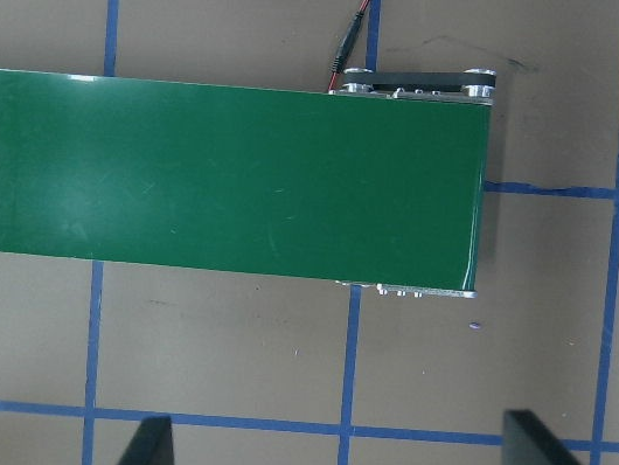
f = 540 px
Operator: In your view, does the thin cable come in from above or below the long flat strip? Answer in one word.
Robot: Above
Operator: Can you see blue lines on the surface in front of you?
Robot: Yes, blue lines cross the surface in a grid.
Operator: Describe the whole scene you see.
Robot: A long green strip, which looks like a conveyor belt, runs from the left edge across a grey surface marked with a grid of blue lines. At its right end there are metal parts and a black band along the upper side, with a thin red and black cable nearby. Two dark gripper tips show at the bottom edge, and nothing is resting on the green strip.
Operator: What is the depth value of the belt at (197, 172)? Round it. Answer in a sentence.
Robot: The range from the camera to the belt at (197, 172) is 43 cm.
